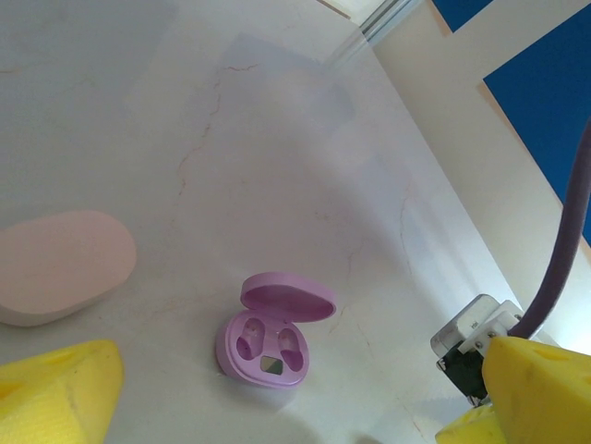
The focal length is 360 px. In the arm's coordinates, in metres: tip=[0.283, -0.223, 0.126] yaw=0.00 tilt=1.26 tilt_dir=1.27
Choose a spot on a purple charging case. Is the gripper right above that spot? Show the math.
Purple charging case: pixel (271, 335)
Going straight down, the gripper lands at: (132, 424)
Error right in the image ≈ 0.059 m
Error up in the image ≈ 0.051 m
Image right, in the arm's axes = (cos(yaw), sin(yaw)) = (cos(0.00), sin(0.00)) = (1.000, 0.000)
Image up, in the arm's axes = (-sin(yaw), cos(yaw)) = (0.000, 1.000)
Move = error right * image right + error up * image up = 0.059 * (1.000, 0.000) + 0.051 * (0.000, 1.000) = (0.059, 0.051) m
Target = tip + move = (0.283, -0.223) + (0.059, 0.051) = (0.342, -0.172) m
Distance to move = sqrt(0.059^2 + 0.051^2) = 0.078 m
Lined up (within 0.02 m)? 0.078 >= 0.02, so no
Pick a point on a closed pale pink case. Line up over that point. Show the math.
Closed pale pink case: pixel (61, 265)
Going straight down, the gripper lands at: (132, 424)
Error right in the image ≈ -0.054 m
Error up in the image ≈ 0.046 m
Image right, in the arm's axes = (cos(yaw), sin(yaw)) = (cos(0.00), sin(0.00)) = (1.000, 0.000)
Image up, in the arm's axes = (-sin(yaw), cos(yaw)) = (0.000, 1.000)
Move = error right * image right + error up * image up = -0.054 * (1.000, 0.000) + 0.046 * (0.000, 1.000) = (-0.054, 0.046) m
Target = tip + move = (0.283, -0.223) + (-0.054, 0.046) = (0.229, -0.177) m
Distance to move = sqrt((-0.054)^2 + 0.046^2) = 0.071 m
Lined up before moving (within 0.02 m)? 0.071 >= 0.02, so no
